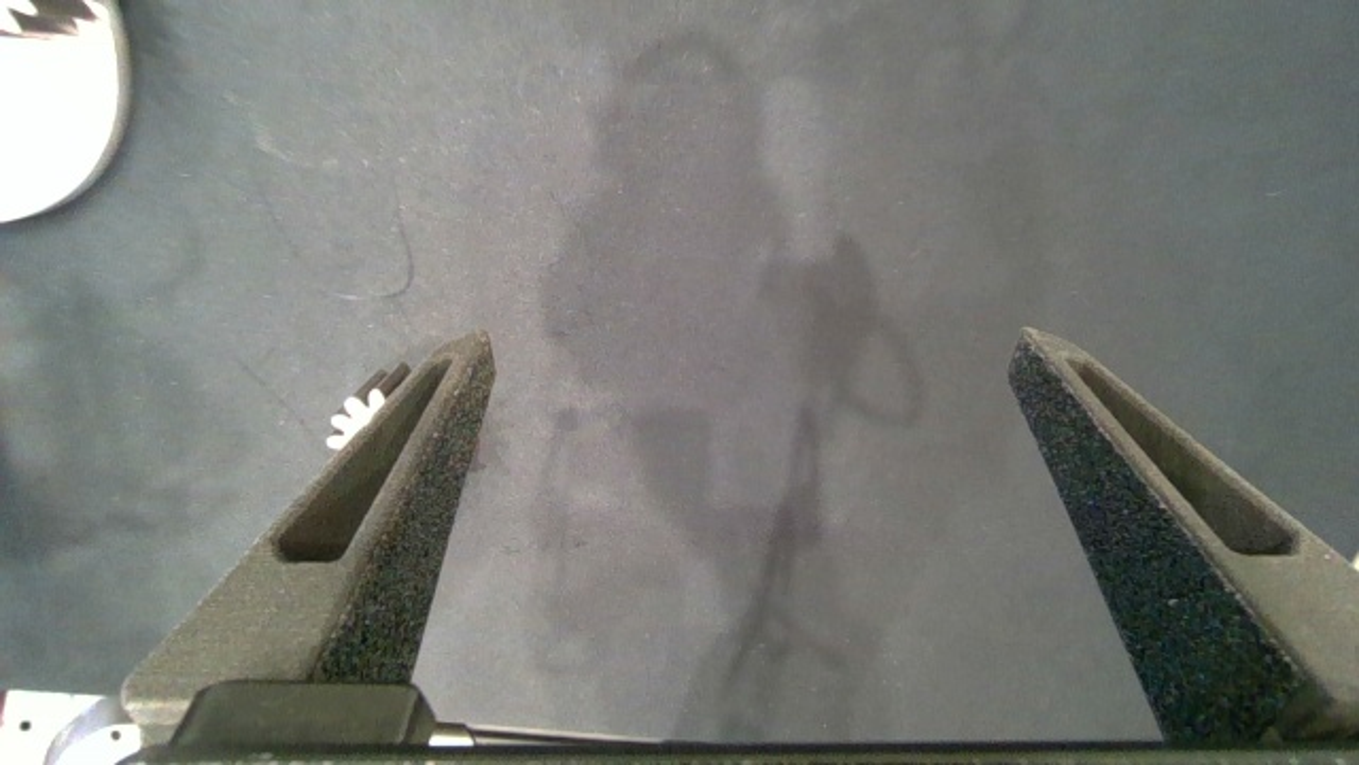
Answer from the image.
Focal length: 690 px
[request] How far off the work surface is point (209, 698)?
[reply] Its height is 0.221m.
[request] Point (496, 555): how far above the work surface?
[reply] It's 0.000m up.
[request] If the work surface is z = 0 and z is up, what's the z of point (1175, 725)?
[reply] It's 0.207m up.
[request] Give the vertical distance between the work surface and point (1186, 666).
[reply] Its height is 0.207m.
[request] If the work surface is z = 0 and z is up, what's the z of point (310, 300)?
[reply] It's 0.000m up.
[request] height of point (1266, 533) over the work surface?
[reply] Its height is 0.200m.
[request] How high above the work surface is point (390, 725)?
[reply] It's 0.223m up.
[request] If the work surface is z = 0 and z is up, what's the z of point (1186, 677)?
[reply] It's 0.207m up.
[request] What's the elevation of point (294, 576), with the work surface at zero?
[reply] It's 0.206m up.
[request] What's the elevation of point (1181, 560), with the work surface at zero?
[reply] Its height is 0.202m.
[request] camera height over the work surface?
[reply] The camera is at 0.268m.
